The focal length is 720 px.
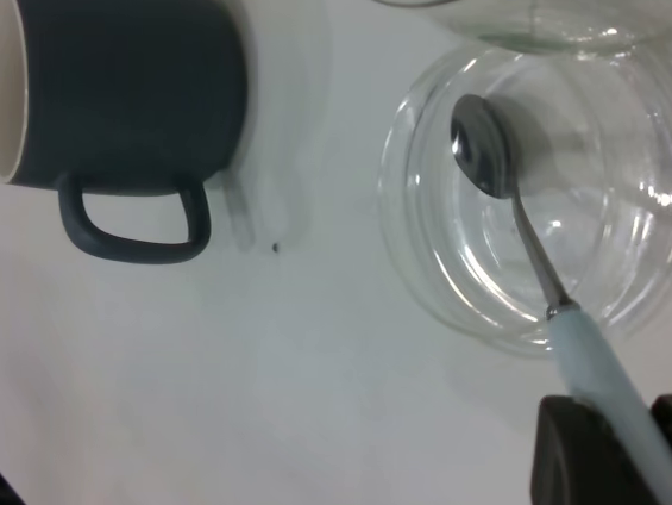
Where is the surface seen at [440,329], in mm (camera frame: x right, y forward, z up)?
(34, 232, -25)

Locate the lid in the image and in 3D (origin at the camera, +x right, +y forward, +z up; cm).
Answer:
[633, 234], at (7.3, 17.9, 0.5)

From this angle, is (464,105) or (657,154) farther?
(464,105)

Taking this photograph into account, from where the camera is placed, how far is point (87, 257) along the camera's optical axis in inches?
18.59

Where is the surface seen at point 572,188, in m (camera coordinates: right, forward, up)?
(0.062, 0.190, 0.017)

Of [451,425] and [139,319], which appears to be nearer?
[451,425]

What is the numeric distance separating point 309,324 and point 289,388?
0.111ft

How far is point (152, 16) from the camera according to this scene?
0.28m

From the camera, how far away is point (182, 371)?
379mm

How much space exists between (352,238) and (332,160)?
30 millimetres

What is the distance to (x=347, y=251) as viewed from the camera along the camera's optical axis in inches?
10.41

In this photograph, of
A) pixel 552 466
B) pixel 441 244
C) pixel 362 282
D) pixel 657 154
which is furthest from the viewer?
pixel 362 282

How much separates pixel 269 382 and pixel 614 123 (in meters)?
0.19

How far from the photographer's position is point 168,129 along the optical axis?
28.1 cm

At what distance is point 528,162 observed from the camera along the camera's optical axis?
197mm

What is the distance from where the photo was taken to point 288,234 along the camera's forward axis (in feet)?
0.96

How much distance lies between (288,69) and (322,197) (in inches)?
2.08

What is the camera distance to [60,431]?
1.807ft

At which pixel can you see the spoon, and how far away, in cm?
[515,209], 19.8 cm
